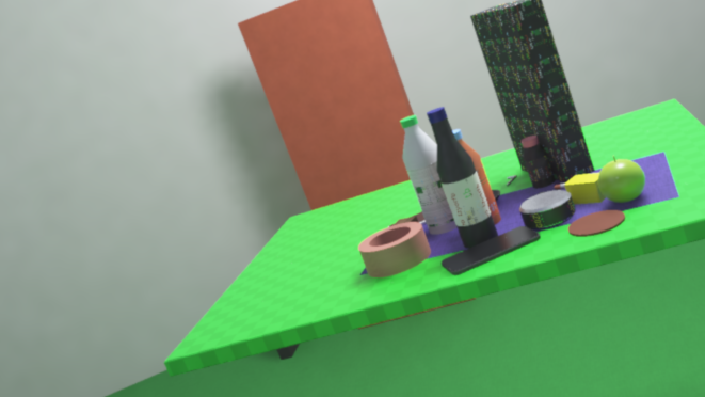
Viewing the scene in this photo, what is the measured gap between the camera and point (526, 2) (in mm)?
1314

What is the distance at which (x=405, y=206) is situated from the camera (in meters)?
1.642

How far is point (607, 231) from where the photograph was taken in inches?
43.27

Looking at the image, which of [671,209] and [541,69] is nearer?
[671,209]

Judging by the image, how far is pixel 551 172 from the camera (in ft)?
4.642

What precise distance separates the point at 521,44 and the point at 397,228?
0.392 meters

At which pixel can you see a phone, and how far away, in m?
(490,250), 1.180 m

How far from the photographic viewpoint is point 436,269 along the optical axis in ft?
3.978

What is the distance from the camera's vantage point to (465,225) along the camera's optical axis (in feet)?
4.040

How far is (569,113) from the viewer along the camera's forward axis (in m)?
1.362

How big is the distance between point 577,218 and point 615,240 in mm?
138

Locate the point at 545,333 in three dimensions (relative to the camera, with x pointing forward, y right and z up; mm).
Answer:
(2664, 675, -471)

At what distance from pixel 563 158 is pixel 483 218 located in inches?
9.80

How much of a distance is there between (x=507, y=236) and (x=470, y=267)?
9.9cm

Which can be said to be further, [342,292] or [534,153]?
[534,153]

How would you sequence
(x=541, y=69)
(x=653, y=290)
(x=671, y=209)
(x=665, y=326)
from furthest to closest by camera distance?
(x=653, y=290) > (x=665, y=326) > (x=541, y=69) > (x=671, y=209)

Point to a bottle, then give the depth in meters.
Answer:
[461,184], 1.210 meters

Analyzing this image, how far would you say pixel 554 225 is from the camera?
119.5 cm

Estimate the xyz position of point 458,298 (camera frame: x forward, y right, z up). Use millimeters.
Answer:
(1131, 157, -148)
